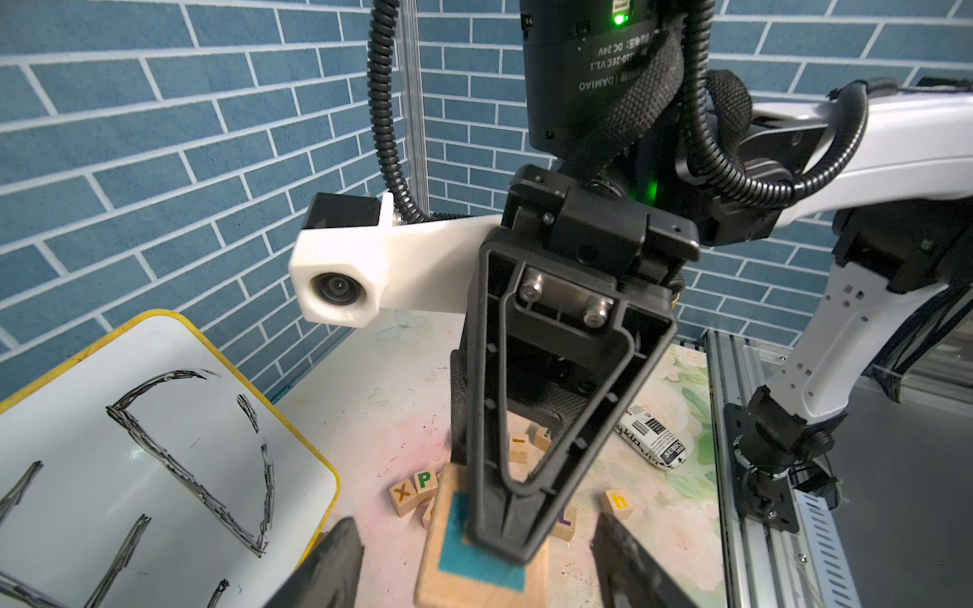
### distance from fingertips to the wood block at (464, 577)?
18 millimeters

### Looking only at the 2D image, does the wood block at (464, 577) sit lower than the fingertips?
yes

